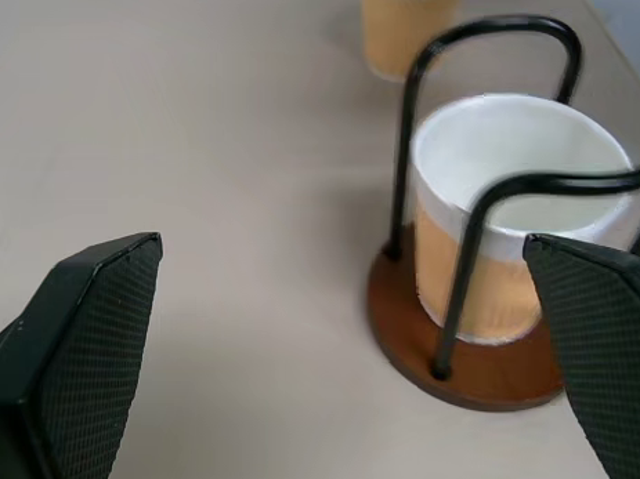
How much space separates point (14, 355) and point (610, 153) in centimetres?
20.0

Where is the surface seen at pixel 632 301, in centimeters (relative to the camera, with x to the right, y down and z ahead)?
(4.2, 0.8, 7.5)

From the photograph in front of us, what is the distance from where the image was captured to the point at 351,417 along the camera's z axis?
23.2 centimetres

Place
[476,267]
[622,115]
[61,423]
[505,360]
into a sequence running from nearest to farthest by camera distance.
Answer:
[61,423] → [476,267] → [505,360] → [622,115]

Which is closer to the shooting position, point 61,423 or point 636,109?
point 61,423

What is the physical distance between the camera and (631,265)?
3.16 inches

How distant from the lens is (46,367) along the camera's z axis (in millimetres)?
60

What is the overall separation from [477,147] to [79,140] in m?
0.261

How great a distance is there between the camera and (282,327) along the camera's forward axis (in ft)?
0.847

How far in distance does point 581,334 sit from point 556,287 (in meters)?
0.010

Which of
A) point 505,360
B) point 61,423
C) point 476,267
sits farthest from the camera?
point 505,360

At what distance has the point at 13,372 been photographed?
0.059 meters

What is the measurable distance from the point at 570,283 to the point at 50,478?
0.081 meters

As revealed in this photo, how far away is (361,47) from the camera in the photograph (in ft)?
1.327

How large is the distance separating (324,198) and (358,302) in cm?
7.1

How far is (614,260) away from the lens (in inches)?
3.27

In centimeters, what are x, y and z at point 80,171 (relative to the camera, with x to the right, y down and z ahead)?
(-15.1, -4.3, 33.2)

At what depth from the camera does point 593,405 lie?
8.7cm

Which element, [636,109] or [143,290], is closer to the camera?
[143,290]

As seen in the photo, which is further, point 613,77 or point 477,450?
point 613,77

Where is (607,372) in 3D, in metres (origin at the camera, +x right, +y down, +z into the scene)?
(0.042, 0.019, 0.082)

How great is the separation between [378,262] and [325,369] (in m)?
0.059

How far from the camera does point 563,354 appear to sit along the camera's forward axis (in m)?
0.097
